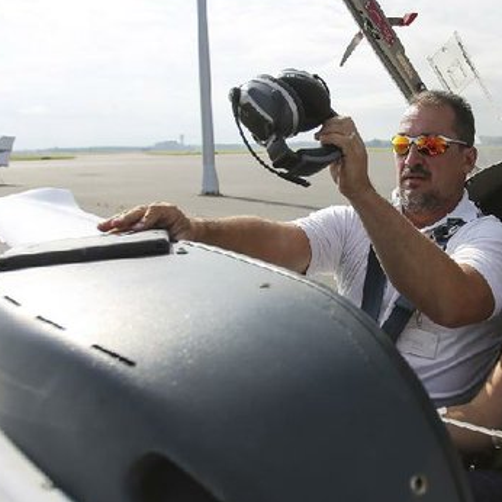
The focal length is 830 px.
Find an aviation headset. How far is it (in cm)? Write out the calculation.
Position in the image: (285, 121)
Opposite edges: (263, 76), (308, 184)
Apparent span = sqrt((308 - 263)^2 + (184 - 76)^2) = 117 px
Physical span: about 18.6 cm
Distance from the camera = focal length * physical span / apparent span = 830 * 18.6 / 117 = 131.9 cm
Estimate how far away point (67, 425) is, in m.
0.757
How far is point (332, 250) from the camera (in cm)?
198.1
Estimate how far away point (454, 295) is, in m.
1.537
